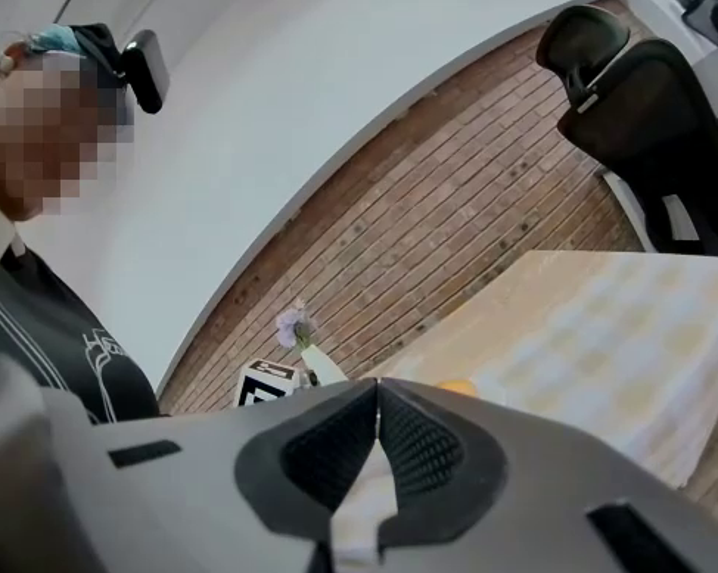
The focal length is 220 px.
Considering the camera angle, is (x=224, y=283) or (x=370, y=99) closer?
(x=370, y=99)

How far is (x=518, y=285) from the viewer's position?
19.08 inches

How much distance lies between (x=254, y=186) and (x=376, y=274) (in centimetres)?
64.2

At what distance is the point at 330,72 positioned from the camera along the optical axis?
69.1 cm

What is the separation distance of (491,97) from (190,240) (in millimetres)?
1565

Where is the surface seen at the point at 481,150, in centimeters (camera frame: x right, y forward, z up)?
(47.8, 71.2, 53.4)

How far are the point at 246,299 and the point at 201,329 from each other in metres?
0.497

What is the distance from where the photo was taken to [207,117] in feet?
2.852

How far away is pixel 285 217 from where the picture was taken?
0.905 m

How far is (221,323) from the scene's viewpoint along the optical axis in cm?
121.7

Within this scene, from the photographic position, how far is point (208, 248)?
38.36 inches

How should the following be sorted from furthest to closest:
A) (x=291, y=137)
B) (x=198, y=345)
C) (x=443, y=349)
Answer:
(x=198, y=345) > (x=291, y=137) > (x=443, y=349)

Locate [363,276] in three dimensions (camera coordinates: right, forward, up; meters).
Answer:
(0.018, 0.926, 0.043)

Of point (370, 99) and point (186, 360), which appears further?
point (186, 360)

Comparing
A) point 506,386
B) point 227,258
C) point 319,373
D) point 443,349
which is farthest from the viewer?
point 227,258

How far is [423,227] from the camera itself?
2.705 ft

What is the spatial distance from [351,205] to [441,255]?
0.422 m

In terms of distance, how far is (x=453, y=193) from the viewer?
772 mm

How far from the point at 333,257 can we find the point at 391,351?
1.564 ft

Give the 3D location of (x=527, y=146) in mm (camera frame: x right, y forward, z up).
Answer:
(669, 653, 558)

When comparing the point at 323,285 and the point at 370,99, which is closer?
the point at 370,99

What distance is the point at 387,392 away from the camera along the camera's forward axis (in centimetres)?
10.3

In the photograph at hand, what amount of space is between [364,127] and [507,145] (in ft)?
1.886
